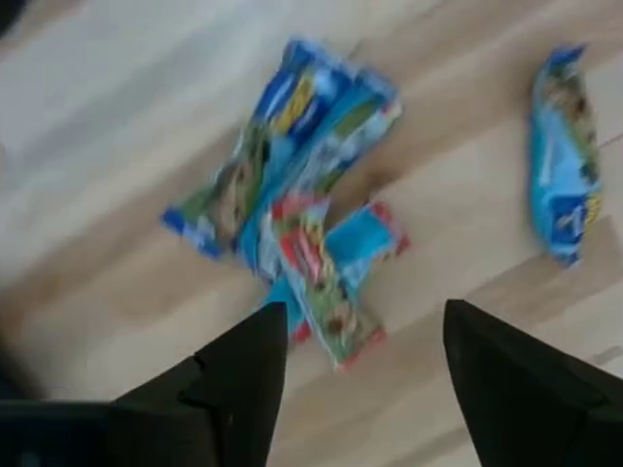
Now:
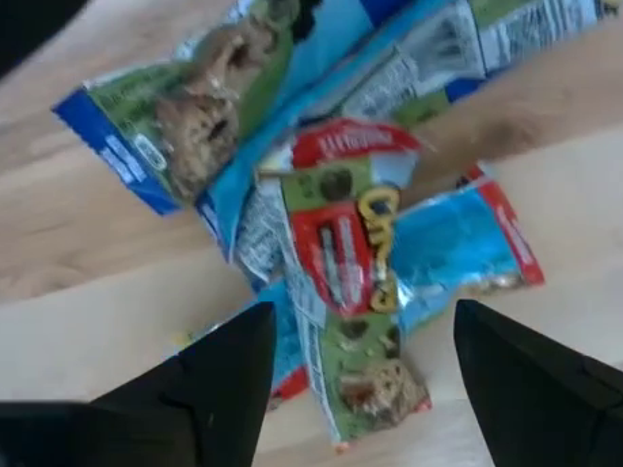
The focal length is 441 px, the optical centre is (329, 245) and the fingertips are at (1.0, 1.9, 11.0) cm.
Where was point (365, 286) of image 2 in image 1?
[318, 266]
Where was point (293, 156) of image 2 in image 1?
[273, 216]
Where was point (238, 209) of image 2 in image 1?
[254, 245]
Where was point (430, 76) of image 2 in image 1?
[329, 164]
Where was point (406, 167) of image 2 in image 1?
[321, 209]
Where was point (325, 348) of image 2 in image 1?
[311, 302]
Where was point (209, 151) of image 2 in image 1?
[234, 222]
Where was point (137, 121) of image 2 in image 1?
[200, 214]
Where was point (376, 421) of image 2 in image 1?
[353, 343]
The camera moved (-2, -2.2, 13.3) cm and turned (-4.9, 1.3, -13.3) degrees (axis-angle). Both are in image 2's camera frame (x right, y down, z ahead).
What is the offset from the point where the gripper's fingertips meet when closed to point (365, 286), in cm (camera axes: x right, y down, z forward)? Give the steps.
Match in image 1: (318, 266)
Lens distortion: small
Without the rotation = (318, 266) rotated by (4.9, -1.3, 13.3) degrees = (308, 224)
Parallax in y = 224 - 286 = -62 px
Pixels from centre = 224 - 245 = -21 px
Depth = (focal length · move down - pixels from centre · move ahead) / parallax = (441 · (-2.2) - (-21) · 13.3) / (-62) = (-970.2 - (-279.3)) / (-62) = -690.9 / (-62) = 11.1 cm
Right of the camera = (x - centre x) · depth / focal length = (365 - 329) · 11.1 / 441 = 0.9 cm
Down from the camera = (y - centre y) · depth / focal length = (286 - 245) · 11.1 / 441 = 1.0 cm
Offset = (right, down, depth) - fingertips = (0.9, 1.0, 11.1) - (1.0, 1.9, 11.0) = (-0.1, -0.9, 0.1) cm
Would closing now pinch that exact spot? yes
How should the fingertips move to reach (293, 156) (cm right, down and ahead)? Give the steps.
Match in image 1: (273, 216)
Lens distortion: small
Without the rotation = (273, 216) rotated by (4.9, -1.3, 13.3) degrees = (275, 165)
Parallax in x = 275 - 293 = -18 px
Pixels from centre = 275 - 329 = -54 px
Depth = (focal length · move right - pixels from centre · move ahead) / parallax = (441 · (-2) - (-54) · 13.3) / (-18) = (-882 - (-718.2)) / (-18) = -163.8 / (-18) = 9.1 cm
Right of the camera = (x - centre x) · depth / focal length = (293 - 329) · 9.1 / 441 = -0.7 cm
Down from the camera = (y - centre y) · depth / focal length = (156 - 245) · 9.1 / 441 = -1.8 cm
Offset = (right, down, depth) - fingertips = (-0.7, -1.8, 9.1) - (1.0, 1.9, 11.0) = (-1.7, -3.7, -1.9) cm
Would closing now pinch that exact spot? no
